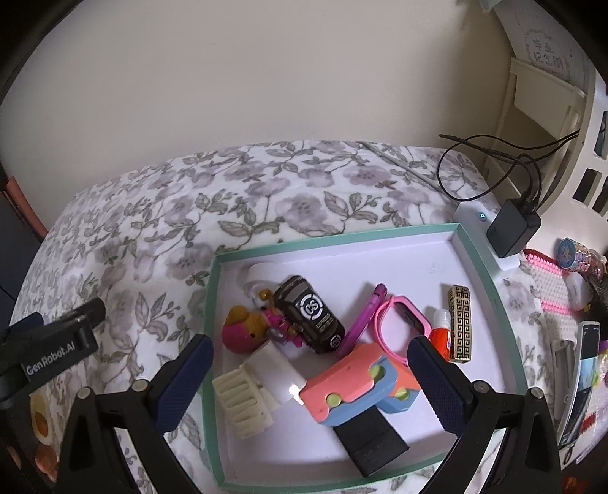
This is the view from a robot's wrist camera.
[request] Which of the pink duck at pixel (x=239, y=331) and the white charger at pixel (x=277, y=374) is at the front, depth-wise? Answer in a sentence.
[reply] Depth-wise, of the pink duck at pixel (x=239, y=331) and the white charger at pixel (x=277, y=374), the nearer is the white charger.
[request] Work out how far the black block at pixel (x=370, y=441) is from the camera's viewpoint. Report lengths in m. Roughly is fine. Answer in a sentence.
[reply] From where the picture was taken, the black block at pixel (x=370, y=441) is about 0.13 m away.
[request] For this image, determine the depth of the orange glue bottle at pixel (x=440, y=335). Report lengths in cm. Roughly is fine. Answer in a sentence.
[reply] From the viewpoint of this photo, the orange glue bottle at pixel (x=440, y=335) is 18 cm away.
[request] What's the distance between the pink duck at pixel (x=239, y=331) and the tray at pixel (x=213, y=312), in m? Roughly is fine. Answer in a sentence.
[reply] The pink duck at pixel (x=239, y=331) and the tray at pixel (x=213, y=312) sit about 0.05 m from each other.
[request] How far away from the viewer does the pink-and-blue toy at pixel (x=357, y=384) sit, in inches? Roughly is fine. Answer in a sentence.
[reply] From the lens, the pink-and-blue toy at pixel (x=357, y=384) is about 6 in away.
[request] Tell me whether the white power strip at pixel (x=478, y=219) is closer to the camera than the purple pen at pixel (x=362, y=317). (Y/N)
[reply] N
